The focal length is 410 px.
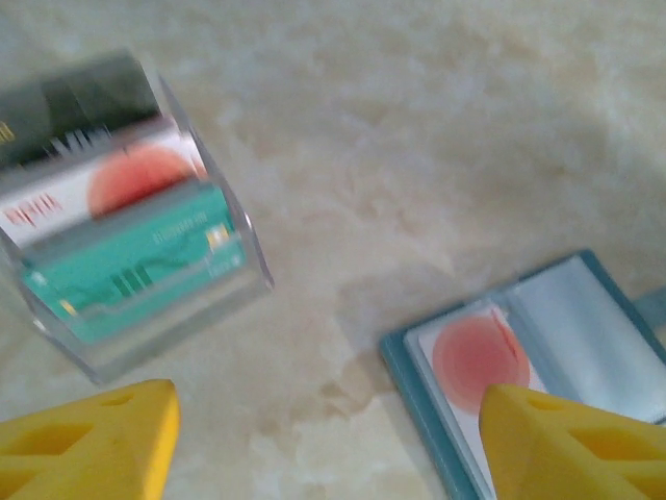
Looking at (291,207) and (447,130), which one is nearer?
(291,207)

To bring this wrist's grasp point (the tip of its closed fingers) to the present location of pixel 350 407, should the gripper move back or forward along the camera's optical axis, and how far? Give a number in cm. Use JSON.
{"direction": "forward", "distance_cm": 12.1}

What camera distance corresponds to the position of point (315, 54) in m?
0.328

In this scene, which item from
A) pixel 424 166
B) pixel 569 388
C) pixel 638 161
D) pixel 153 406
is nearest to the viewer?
pixel 153 406

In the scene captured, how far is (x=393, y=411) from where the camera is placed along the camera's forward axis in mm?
216

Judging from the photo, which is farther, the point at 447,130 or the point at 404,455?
the point at 447,130

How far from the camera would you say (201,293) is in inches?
9.10

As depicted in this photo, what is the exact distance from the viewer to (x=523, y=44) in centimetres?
36.3

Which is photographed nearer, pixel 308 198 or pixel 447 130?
pixel 308 198

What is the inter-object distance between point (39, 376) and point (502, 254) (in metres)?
0.274

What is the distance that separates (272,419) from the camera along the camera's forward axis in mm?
209

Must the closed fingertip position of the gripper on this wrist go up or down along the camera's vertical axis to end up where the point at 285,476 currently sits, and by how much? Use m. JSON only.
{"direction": "down", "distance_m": 0.074}

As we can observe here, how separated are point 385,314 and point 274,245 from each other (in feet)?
0.258

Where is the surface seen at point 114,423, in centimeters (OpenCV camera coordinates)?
(-3.6, 2.9, 7.0)

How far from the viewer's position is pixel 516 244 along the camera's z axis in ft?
0.886

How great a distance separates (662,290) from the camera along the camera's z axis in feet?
0.873

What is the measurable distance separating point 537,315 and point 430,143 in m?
0.140

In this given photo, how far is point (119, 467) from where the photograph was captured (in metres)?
0.069

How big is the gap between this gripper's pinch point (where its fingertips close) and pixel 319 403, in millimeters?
129

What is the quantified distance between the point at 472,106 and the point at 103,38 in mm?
292

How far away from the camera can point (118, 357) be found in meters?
0.213

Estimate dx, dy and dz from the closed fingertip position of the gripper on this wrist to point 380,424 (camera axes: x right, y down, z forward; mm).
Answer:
(28, 55, 119)

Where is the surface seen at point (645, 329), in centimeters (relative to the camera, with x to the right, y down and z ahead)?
(19.2, 4.6, 24.3)

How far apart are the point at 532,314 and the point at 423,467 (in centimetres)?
10.8

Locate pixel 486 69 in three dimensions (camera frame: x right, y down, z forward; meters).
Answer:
(0.135, -0.155, 0.343)

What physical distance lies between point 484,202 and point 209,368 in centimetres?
20.7

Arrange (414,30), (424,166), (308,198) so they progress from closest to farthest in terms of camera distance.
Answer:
(308,198)
(424,166)
(414,30)
